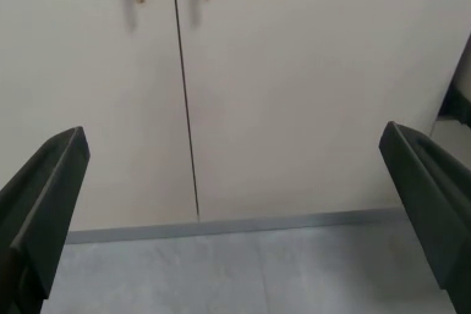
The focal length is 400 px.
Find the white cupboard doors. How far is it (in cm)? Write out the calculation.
Location: (306, 55)
Edges: (186, 75), (452, 75)
Apparent size = 452 - 186 = 266 px
True size: about 40.0 cm
Distance from the camera = focal length * true size / apparent size = 400 * 40.0 / 266 = 60.2 cm
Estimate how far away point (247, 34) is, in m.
0.534
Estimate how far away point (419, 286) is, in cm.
79.1
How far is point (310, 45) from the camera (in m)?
0.553
